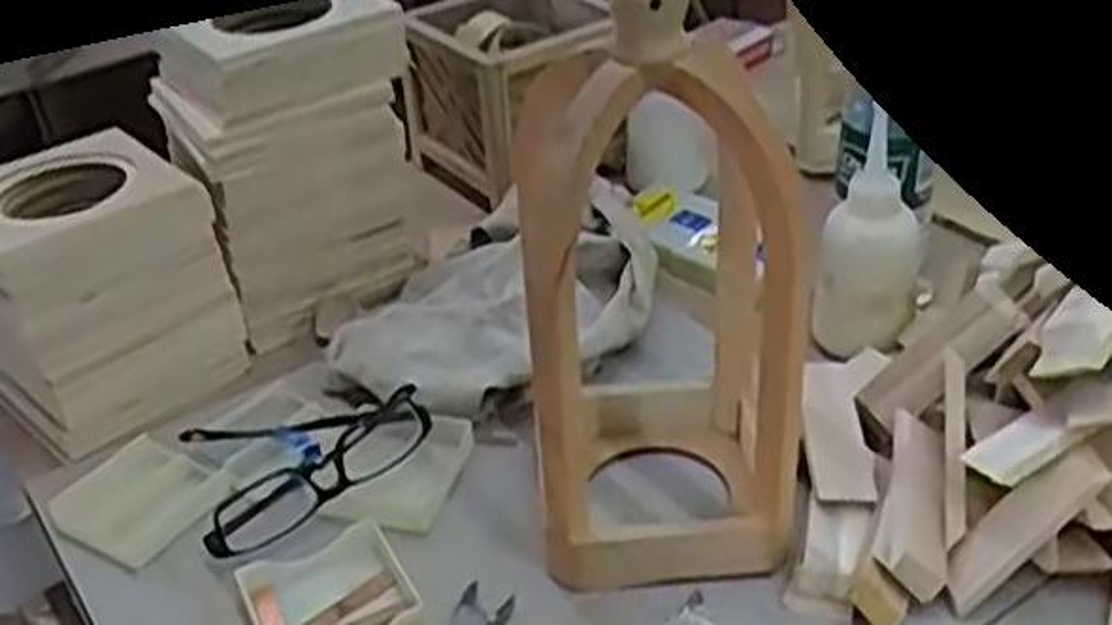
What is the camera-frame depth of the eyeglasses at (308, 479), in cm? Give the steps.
Edges: (178, 439), (417, 390)
True size across the line of sight ≈ 13.4 cm
Size in pixels = √((417 − 178)² + (439 − 390)²) = 244 px
Focal length ≈ 1180 px
Depth = focal length × true size ÷ size in pixels = 1180 × 13.4 ÷ 244 = 64.8 cm
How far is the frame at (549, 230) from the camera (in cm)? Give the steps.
Edges: (650, 68), (693, 578)
True size across the line of sight ≈ 24.5 cm
Size in pixels = √((693 − 650)² + (578 − 68)²) = 512 px
Depth = focal length × true size ÷ size in pixels = 1180 × 24.5 ÷ 512 = 56.5 cm
